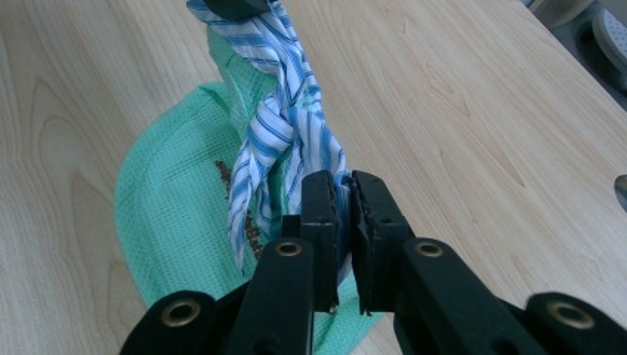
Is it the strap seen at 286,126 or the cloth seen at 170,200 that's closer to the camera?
Should be the strap.
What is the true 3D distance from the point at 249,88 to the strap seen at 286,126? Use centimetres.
Best guess: 2.8 cm.
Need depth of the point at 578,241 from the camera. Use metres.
0.241 m or so.
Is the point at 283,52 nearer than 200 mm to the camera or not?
Yes
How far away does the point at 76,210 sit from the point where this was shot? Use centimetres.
17.3 cm.
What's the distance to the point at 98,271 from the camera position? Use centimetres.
The depth is 16.3 cm.
